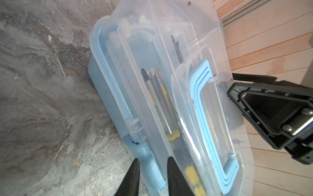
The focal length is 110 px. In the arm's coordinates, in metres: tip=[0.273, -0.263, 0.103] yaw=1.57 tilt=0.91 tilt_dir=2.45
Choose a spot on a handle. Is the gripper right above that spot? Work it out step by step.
Handle: pixel (199, 108)
Spot straight below the gripper: (112, 147)
Offset right in the picture ≈ 0.024 m
Offset up in the picture ≈ 0.044 m
Picture right, in the arm's axes = (cos(yaw), sin(yaw)) = (cos(1.57), sin(1.57)) = (0.001, 1.000)
Picture up, in the arm's axes = (-sin(yaw), cos(yaw)) = (-1.000, 0.001)
Move = offset right * picture right + offset up * picture up = 0.024 * (0.001, 1.000) + 0.044 * (-1.000, 0.001) = (-0.044, 0.024) m
Target = tip + move = (0.273, -0.263) + (-0.044, 0.024) = (0.229, -0.239) m
Distance to move = sqrt((-0.044)^2 + 0.024^2) = 0.050 m
Lined up (within 0.02 m)? 0.050 >= 0.02, so no
